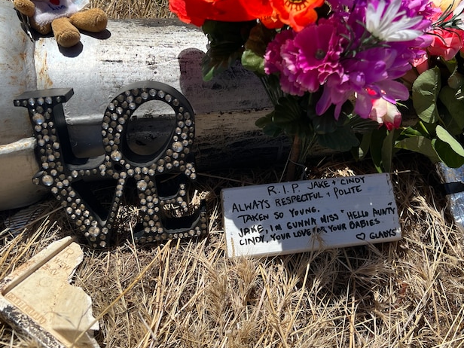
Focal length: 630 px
Can you estimate how wide the rhinestone love sign at (119, 166) actually is in centimetres?
Somewhere near 19.3 centimetres.
Can you estimate how wide the pink carnation at (306, 56) actually is in centimetres?
Somewhere near 7.8 centimetres.
the depth at the rhinestone love sign at (119, 166) in centimetres?
72.8 centimetres or so.
How far is it from the pink carnation at (306, 56) over to the rhinestone love sign at (119, 166) in centimetres?
My estimate is 28.2 centimetres.
Give an estimate of the overall length of the handwritten note card at (310, 215). Report lengths in centimetres.
Best guess, 20.3 centimetres.
